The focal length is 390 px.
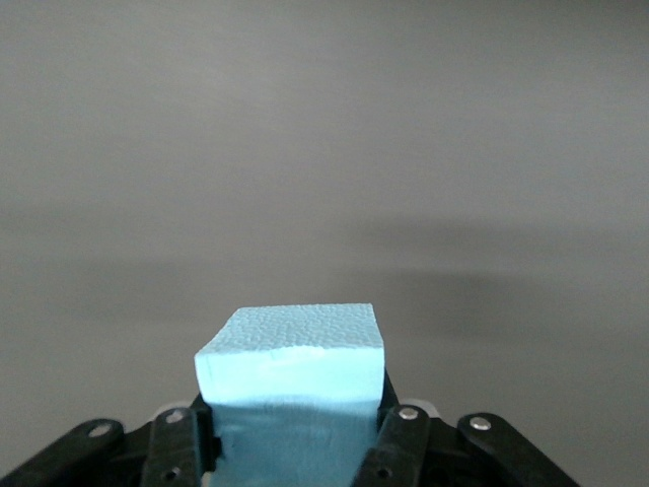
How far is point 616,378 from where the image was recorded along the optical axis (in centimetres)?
43.5

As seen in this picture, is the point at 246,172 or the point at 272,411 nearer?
the point at 272,411

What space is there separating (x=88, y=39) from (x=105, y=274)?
0.775 feet

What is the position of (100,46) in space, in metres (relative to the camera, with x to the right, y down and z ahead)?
(-0.214, -0.191, 0.368)

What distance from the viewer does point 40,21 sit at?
365mm

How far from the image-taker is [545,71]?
354 millimetres

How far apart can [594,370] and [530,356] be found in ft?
0.244

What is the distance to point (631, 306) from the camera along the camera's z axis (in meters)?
0.411

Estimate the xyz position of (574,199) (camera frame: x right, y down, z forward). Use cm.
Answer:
(24.3, -4.8, 38.3)

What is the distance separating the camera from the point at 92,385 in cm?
47.3

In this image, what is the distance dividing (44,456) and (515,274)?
1.343 ft

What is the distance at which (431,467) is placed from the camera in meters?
0.102

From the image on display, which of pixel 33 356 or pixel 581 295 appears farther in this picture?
pixel 33 356

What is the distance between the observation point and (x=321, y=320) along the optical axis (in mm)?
149

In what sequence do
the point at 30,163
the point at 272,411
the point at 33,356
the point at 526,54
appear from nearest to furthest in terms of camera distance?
the point at 272,411, the point at 526,54, the point at 30,163, the point at 33,356

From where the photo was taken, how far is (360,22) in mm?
351

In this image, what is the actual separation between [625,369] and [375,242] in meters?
0.314

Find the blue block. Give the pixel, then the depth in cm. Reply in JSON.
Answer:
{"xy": [294, 371], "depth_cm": 11.6}
